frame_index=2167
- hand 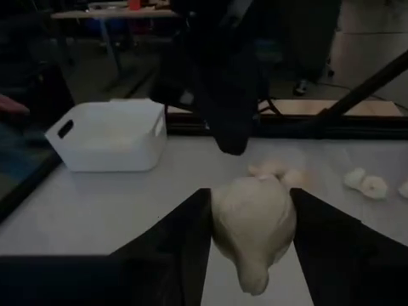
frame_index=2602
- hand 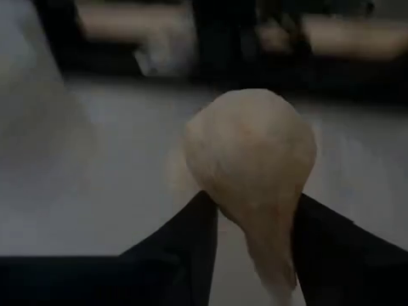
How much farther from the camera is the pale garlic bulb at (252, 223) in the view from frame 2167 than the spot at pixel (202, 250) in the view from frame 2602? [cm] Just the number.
2.4
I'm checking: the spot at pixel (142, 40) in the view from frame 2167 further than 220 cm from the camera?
Yes
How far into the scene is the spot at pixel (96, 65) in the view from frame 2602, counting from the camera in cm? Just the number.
30.5
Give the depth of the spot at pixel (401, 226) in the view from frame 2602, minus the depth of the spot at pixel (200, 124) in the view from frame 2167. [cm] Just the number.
-47.5
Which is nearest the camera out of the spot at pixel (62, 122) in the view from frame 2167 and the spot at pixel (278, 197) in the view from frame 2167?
spot at pixel (278, 197) in the view from frame 2167
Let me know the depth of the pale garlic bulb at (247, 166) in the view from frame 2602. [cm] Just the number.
8.4
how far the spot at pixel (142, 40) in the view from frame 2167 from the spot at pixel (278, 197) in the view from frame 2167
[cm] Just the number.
384.2
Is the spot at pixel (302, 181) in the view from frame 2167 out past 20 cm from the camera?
Yes
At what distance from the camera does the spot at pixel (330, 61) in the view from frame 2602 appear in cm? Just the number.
24.1
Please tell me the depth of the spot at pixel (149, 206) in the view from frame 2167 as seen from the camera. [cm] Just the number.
46.8
